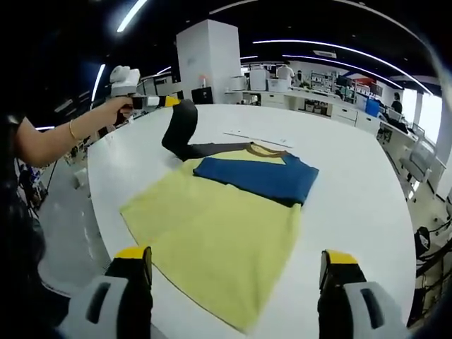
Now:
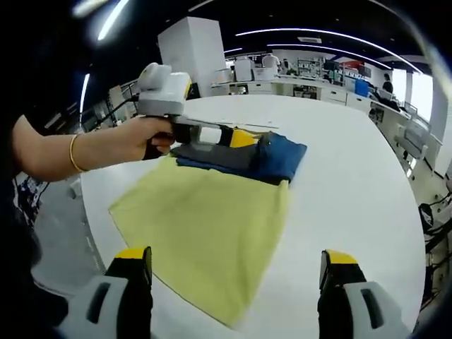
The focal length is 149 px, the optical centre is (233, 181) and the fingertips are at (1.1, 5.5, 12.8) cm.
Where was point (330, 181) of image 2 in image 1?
[338, 206]
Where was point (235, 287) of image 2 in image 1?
[247, 296]
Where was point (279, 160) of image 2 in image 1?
[293, 183]
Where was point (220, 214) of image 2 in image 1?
[236, 230]
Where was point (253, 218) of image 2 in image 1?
[267, 237]
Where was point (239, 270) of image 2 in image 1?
[251, 281]
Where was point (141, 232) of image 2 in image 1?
[153, 236]
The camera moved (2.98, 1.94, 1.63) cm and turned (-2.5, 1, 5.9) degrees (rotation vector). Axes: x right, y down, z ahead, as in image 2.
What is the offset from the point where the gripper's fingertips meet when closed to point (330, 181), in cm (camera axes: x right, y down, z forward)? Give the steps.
Match in image 1: (338, 206)
Lens distortion: too large to triangulate
Estimated depth ≈ 24.5 cm
Right of the camera ≈ 18.9 cm
Down from the camera ≈ 0.1 cm
From the fingertips = (right, down, depth) - fingertips = (18.9, 0.1, 24.5) - (1.1, 5.5, 12.8) = (17.8, -5.4, 11.7) cm
Would the fingertips close on that exact spot? no
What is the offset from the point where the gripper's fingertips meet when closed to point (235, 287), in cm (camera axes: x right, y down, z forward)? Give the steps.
Match in image 1: (247, 296)
Lens distortion: too large to triangulate
Estimated depth ≈ 14.3 cm
Right of the camera ≈ 0.3 cm
Down from the camera ≈ 12.5 cm
From the fingertips = (right, down, depth) - fingertips = (0.3, 12.5, 14.3) - (1.1, 5.5, 12.8) = (-0.8, 7.0, 1.5) cm
Would the fingertips close on that exact spot? no
